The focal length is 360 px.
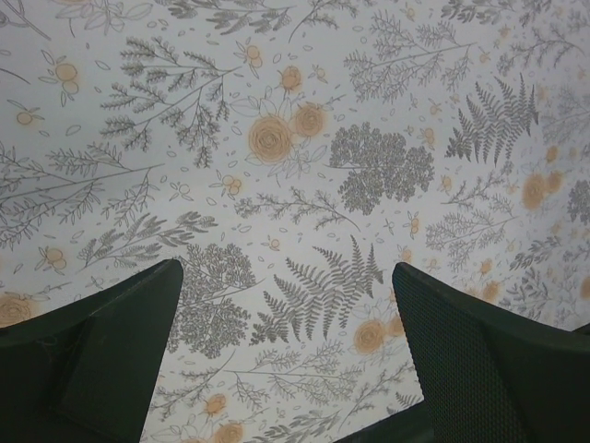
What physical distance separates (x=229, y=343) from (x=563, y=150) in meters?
0.49

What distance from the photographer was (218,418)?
0.34 meters

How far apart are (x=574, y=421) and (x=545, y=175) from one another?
0.51 metres

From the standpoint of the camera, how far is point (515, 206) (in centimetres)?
45.4

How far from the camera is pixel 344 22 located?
323mm

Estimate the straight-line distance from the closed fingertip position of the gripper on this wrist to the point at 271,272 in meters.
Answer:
0.19

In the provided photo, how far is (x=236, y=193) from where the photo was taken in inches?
12.25

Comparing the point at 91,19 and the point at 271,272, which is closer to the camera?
the point at 91,19

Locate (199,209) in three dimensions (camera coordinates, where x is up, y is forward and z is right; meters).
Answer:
(0.012, 0.301, -0.073)

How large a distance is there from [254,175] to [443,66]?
0.23 meters

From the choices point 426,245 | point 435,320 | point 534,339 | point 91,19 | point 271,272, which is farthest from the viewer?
point 426,245

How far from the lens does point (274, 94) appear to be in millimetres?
309

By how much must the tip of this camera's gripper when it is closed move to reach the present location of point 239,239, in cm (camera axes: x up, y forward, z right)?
(0.5, 16.9, -4.1)

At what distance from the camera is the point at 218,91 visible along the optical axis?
291mm

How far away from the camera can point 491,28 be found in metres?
0.39

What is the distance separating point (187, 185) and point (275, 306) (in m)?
0.14

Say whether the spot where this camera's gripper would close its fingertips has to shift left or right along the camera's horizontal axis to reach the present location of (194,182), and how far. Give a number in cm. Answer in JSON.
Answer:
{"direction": "left", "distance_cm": 7.5}

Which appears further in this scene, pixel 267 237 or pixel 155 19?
pixel 267 237

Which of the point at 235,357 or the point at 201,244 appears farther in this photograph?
the point at 235,357

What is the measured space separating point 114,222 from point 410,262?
0.985ft

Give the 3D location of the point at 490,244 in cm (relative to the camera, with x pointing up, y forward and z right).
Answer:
(-2.4, 44.8, 25.4)

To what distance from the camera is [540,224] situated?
1.577 feet

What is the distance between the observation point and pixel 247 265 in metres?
0.33

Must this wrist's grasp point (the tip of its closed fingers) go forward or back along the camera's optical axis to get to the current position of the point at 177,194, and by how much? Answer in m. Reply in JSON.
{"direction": "forward", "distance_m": 0.143}

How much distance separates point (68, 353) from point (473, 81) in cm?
44.4

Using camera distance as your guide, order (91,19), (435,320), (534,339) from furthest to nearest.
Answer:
1. (91,19)
2. (435,320)
3. (534,339)

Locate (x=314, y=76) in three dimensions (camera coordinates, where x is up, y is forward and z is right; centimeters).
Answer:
(13.2, 32.0, 2.4)
